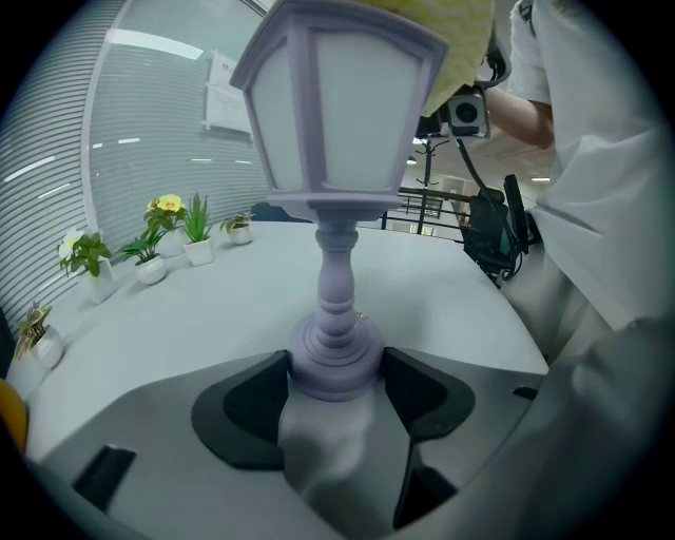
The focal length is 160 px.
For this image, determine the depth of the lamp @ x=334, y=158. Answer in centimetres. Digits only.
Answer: 4.2
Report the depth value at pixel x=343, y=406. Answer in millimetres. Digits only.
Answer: 81
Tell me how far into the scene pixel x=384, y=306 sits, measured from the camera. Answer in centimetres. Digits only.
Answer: 16.9
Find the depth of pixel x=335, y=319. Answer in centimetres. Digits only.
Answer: 7.4
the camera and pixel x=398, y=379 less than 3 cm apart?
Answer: nope
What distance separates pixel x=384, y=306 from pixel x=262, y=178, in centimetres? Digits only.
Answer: 115.9
